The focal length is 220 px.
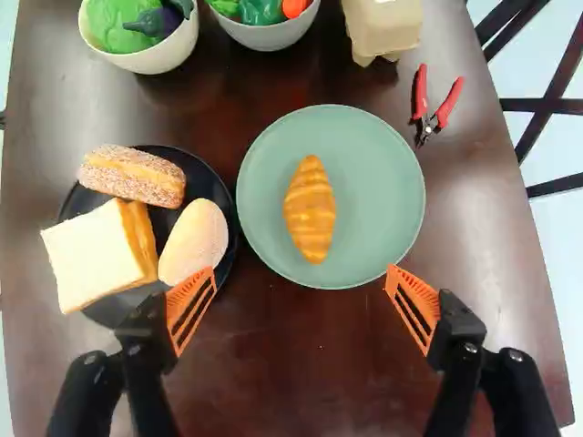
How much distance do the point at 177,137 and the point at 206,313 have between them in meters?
0.262

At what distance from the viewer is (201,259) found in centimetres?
26.1

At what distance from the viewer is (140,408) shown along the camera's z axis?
80 mm

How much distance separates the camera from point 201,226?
0.258 m

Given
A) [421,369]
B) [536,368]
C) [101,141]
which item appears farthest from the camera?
[101,141]

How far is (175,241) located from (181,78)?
0.880 ft

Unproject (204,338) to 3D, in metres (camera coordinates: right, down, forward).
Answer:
(-0.129, 0.152, 0.294)

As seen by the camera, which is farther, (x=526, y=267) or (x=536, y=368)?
(x=526, y=267)

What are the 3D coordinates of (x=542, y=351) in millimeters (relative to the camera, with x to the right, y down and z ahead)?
(344, 177, 291)

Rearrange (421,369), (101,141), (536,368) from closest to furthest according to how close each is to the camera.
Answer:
1. (536,368)
2. (421,369)
3. (101,141)

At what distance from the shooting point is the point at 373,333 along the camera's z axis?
0.294 meters

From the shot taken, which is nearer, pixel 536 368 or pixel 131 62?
pixel 536 368

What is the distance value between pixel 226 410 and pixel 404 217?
1.158 ft

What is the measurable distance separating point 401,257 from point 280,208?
17.6 centimetres

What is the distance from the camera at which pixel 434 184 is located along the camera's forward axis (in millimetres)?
316

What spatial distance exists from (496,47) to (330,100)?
0.434 meters

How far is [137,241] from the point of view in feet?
0.924

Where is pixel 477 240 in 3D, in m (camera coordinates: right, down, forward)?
(0.255, 0.020, 0.307)

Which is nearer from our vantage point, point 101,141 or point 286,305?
point 286,305

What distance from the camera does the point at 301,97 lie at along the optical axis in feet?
1.097

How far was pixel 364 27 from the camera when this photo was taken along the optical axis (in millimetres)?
283

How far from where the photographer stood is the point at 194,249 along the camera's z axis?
0.256 meters

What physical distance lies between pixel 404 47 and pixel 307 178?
9.39 inches
